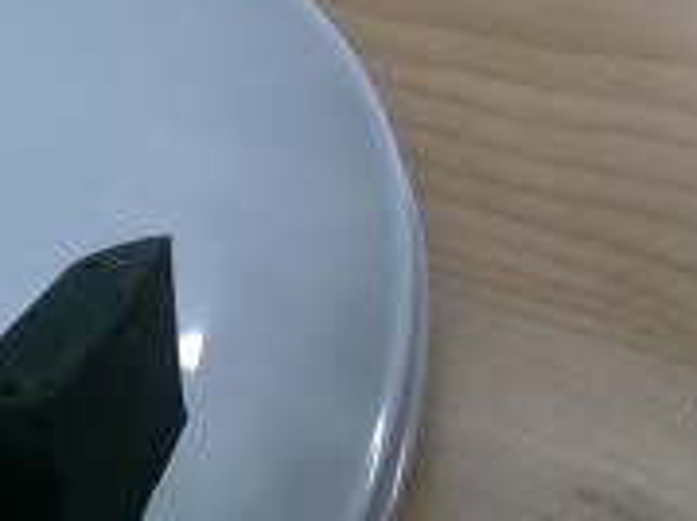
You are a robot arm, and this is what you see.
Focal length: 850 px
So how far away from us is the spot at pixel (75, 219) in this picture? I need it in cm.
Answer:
about 16.8 cm
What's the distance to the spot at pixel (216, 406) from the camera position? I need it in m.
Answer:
about 0.134 m
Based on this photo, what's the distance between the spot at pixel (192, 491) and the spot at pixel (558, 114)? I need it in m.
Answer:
about 0.103 m
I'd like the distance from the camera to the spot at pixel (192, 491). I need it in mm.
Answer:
about 128 mm
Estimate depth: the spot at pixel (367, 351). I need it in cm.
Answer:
about 10.5 cm
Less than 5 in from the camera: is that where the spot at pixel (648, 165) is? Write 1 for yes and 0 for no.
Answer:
0
